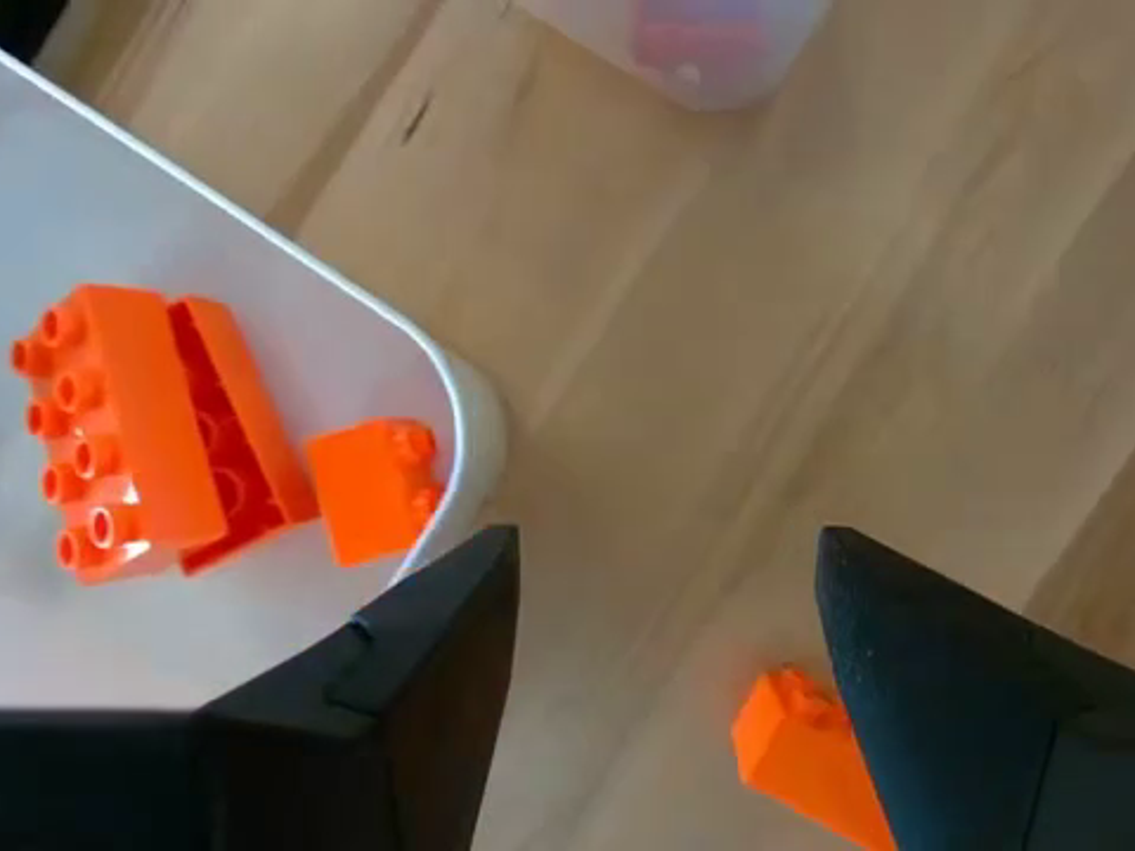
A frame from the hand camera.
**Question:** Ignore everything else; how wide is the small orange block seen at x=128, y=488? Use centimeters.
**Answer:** roughly 3 cm

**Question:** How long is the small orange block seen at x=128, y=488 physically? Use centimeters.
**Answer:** roughly 7 cm

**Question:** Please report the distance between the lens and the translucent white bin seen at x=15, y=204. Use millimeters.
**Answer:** roughly 216 mm

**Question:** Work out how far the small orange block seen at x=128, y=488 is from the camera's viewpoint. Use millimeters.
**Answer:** roughly 165 mm

